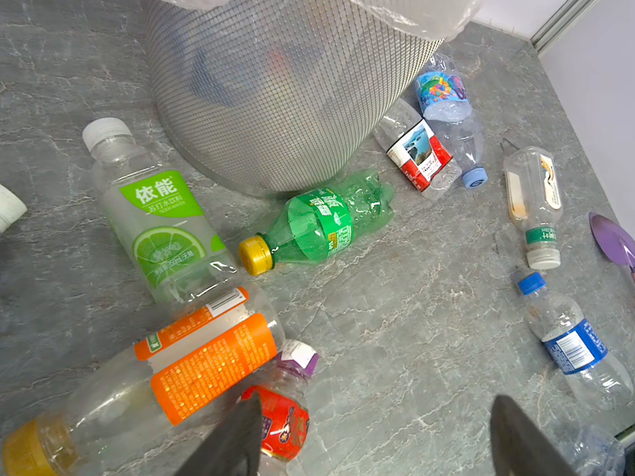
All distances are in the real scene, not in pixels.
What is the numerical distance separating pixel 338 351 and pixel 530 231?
32.0cm

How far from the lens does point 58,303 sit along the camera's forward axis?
0.290 m

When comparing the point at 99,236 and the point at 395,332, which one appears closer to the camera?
the point at 99,236

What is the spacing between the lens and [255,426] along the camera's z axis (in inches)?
3.83

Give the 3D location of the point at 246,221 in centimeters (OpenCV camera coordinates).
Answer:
(-6.6, -1.6, 35.9)

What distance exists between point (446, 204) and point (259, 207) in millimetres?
248

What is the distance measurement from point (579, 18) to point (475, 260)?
63.3cm

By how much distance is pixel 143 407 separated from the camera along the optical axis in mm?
243

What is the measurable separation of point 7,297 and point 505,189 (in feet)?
1.852

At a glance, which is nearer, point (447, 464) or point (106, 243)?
point (106, 243)

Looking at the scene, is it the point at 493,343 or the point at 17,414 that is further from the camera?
the point at 493,343

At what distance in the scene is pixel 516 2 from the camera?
2.230 feet

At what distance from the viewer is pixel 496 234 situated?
1.550 feet

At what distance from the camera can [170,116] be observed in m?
0.323

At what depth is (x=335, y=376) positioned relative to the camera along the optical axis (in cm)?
33.4

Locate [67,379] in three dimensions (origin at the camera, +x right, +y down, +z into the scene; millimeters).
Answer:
(-168, 89, 276)

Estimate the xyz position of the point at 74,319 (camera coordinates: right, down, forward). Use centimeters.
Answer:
(-17.3, 5.4, 29.0)

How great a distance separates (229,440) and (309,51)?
0.190 metres

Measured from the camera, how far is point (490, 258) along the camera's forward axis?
1.485 feet

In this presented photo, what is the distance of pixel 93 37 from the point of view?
14.85 inches

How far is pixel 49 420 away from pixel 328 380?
7.50 inches

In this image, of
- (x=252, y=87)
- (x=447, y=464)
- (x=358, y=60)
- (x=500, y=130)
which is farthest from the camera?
(x=500, y=130)

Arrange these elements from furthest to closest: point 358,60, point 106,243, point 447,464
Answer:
point 447,464 → point 106,243 → point 358,60
